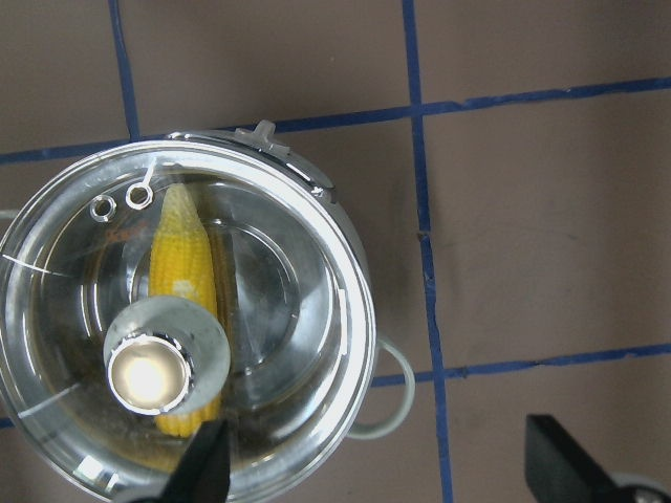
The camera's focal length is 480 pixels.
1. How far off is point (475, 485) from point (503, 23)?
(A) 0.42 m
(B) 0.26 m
(A)
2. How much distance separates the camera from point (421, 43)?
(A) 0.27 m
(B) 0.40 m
(B)
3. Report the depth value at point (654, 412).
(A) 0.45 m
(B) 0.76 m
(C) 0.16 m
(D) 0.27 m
(A)
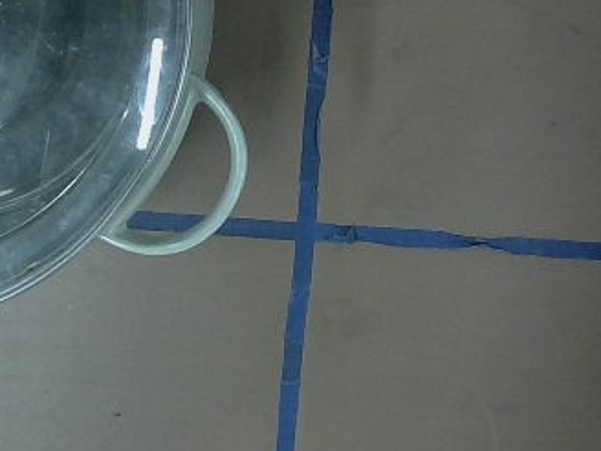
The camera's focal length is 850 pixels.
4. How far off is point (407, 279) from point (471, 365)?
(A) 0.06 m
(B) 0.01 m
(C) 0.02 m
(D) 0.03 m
(A)
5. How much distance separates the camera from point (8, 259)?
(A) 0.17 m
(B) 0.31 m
(B)
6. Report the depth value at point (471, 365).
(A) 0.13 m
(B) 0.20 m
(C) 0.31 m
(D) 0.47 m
(D)
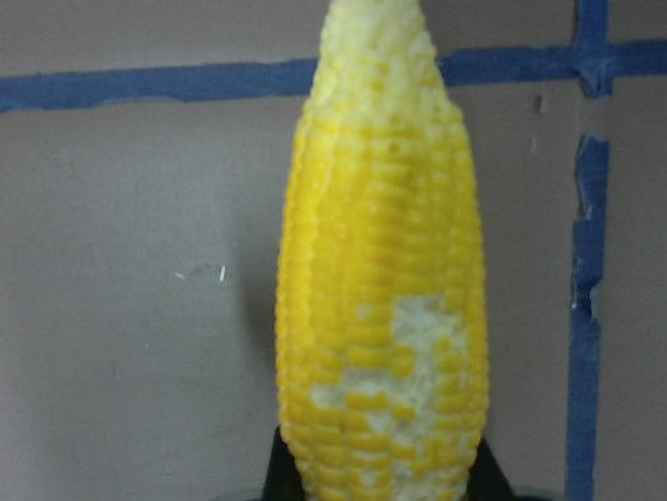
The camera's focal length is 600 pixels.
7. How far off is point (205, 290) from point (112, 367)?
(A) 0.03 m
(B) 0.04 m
(B)
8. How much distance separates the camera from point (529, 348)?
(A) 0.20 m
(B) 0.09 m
(A)
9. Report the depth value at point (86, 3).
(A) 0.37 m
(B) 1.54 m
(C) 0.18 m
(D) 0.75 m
(C)
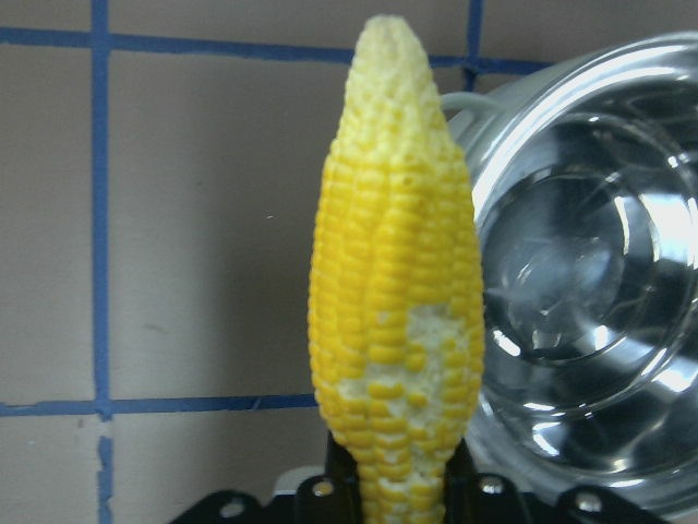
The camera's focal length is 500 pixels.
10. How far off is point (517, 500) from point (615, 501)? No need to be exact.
0.02 m.
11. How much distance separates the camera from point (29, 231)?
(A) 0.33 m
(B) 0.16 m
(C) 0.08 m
(A)
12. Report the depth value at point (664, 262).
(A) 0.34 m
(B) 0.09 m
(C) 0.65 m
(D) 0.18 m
(A)
